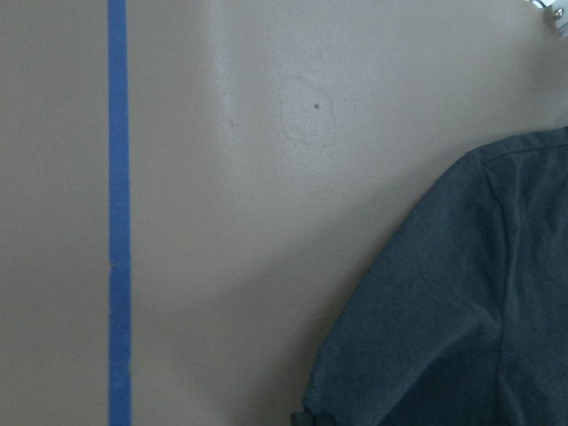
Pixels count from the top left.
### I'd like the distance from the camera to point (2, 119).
I'd say 20.4 centimetres.

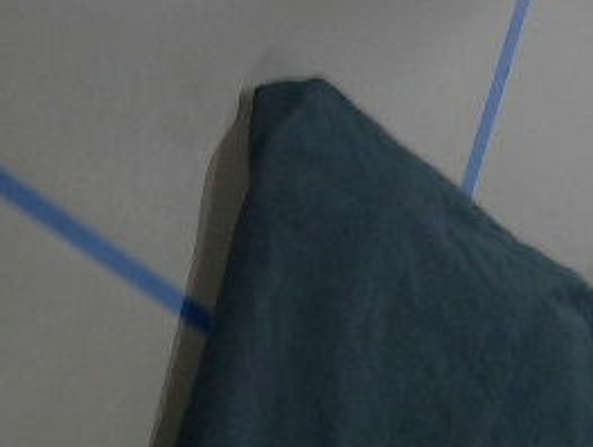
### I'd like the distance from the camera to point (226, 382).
I'd say 41.6 centimetres.

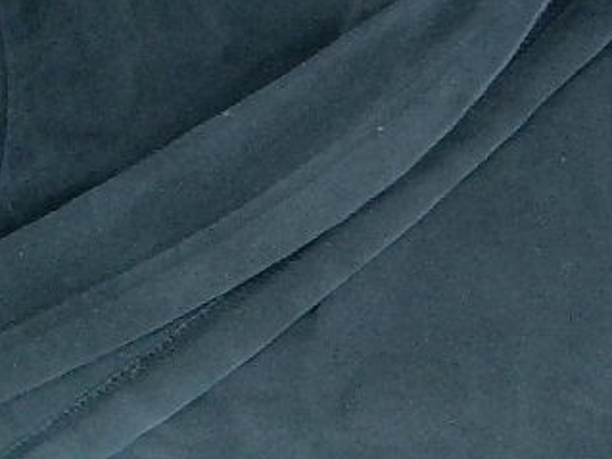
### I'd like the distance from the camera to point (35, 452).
I'd say 30.6 centimetres.

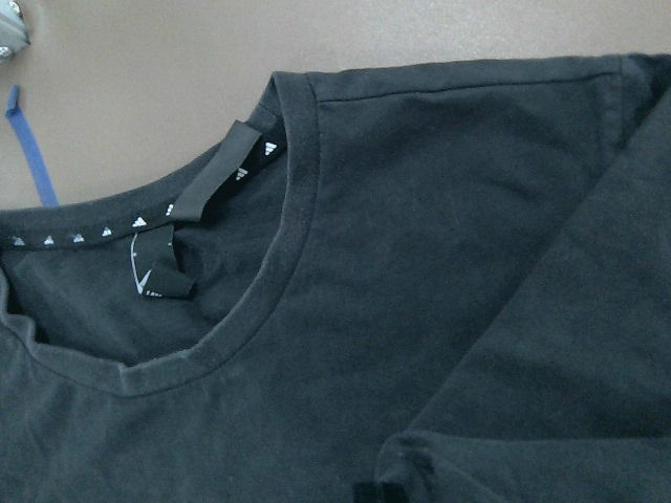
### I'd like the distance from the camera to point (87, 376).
I'd say 24.3 centimetres.

